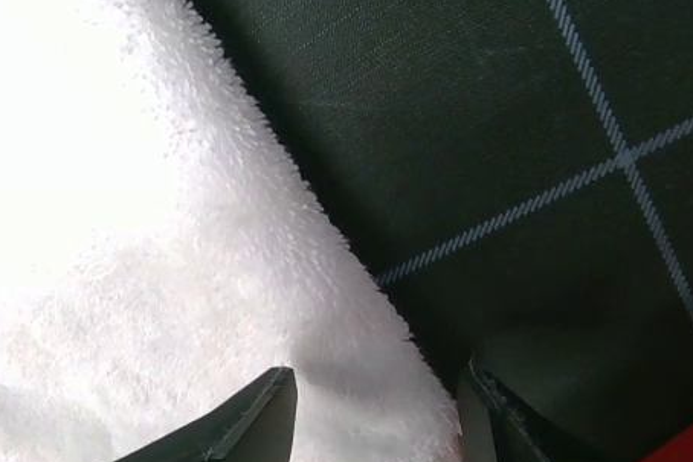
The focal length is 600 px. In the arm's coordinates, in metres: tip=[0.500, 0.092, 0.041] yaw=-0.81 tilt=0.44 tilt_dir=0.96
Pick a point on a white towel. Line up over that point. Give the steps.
White towel: pixel (118, 249)
Going straight down, the gripper lands at: (381, 355)
Error right in the image ~ -0.071 m
Error up in the image ~ 0.026 m
Image right, in the arm's axes = (cos(yaw), sin(yaw)) = (cos(-0.81), sin(-0.81)) = (0.689, -0.724)
Image up, in the arm's axes = (-sin(yaw), cos(yaw)) = (0.724, 0.689)
Move = error right * image right + error up * image up = -0.071 * (0.689, -0.724) + 0.026 * (0.724, 0.689) = (-0.030, 0.069) m
Goal = tip + move = (0.500, 0.092) + (-0.030, 0.069) = (0.470, 0.161) m
Distance to move = sqrt((-0.030)**2 + 0.069**2) = 0.075 m
Already lined up (within 0.02 m)? 0.075 >= 0.02, so no
